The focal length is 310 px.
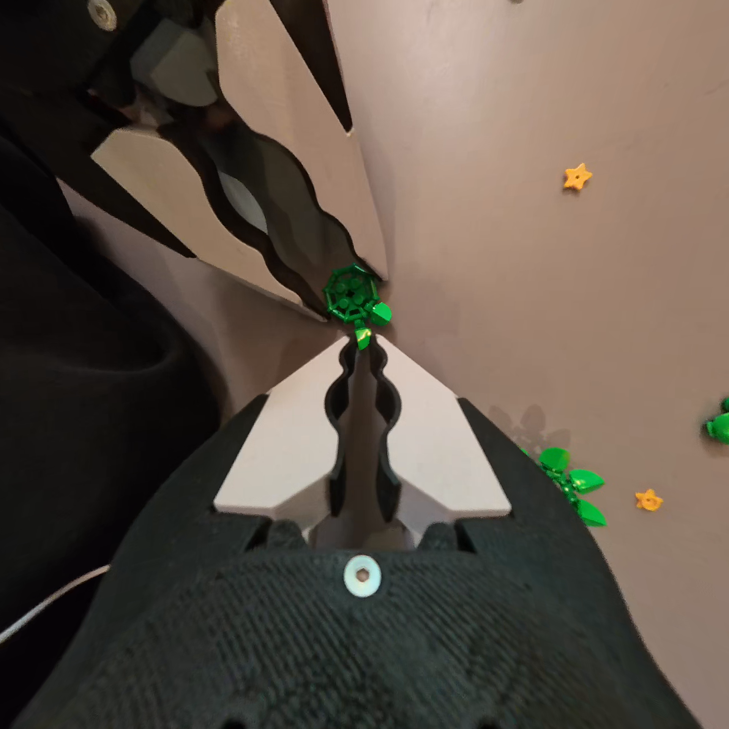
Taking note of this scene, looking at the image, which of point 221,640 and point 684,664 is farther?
point 684,664

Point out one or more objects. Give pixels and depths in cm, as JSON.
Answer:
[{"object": "finished green leaf rosette", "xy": [572, 485], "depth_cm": 13.0}]

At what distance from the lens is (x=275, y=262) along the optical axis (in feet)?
0.448

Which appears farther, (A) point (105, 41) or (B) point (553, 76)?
(B) point (553, 76)

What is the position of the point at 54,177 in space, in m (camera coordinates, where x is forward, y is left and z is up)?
(0.202, 0.205, 0.123)

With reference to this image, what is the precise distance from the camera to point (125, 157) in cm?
9.7

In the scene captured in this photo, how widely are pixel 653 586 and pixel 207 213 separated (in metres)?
0.255

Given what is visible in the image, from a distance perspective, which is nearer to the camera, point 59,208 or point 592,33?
point 592,33

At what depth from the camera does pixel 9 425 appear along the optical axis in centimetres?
11.8

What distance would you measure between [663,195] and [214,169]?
0.583 feet

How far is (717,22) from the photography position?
4.47 inches

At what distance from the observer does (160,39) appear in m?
0.092

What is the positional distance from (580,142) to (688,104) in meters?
0.037

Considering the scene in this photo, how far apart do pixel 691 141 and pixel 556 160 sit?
1.86 inches

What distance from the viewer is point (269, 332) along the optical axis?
0.594 ft

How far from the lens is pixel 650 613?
14.8 centimetres

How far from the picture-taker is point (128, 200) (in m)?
0.106

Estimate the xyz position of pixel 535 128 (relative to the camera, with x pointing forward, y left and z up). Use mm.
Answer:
(133, -74, 102)
